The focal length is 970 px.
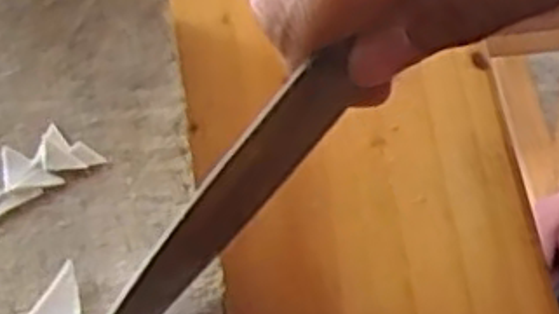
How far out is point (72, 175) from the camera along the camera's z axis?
0.701 feet

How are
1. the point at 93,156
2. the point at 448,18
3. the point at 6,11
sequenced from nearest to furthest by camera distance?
the point at 448,18 → the point at 93,156 → the point at 6,11

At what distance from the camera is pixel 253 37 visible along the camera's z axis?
259mm

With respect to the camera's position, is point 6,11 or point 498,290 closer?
point 498,290

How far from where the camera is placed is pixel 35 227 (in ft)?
0.677

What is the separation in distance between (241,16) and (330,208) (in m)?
0.066

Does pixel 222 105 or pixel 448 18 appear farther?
pixel 222 105

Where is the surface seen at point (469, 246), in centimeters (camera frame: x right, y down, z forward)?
(4.2, 2.0, 21.6)

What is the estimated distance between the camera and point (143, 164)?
216mm

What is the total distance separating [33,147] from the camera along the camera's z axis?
0.219 metres

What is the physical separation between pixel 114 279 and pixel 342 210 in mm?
55

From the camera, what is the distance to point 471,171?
230 mm

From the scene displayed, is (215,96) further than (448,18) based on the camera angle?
Yes

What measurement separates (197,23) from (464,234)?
93mm

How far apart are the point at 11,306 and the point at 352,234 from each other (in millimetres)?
74

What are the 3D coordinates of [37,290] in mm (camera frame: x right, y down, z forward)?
(-48, 27, 197)

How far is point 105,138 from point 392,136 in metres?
0.068

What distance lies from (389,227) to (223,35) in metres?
0.074

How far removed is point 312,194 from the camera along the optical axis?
22.5cm

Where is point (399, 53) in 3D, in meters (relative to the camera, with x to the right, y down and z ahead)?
(0.025, -0.022, 0.204)

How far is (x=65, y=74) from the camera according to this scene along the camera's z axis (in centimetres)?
23.2

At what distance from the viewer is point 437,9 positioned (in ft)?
0.637

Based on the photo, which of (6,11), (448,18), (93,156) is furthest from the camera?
(6,11)
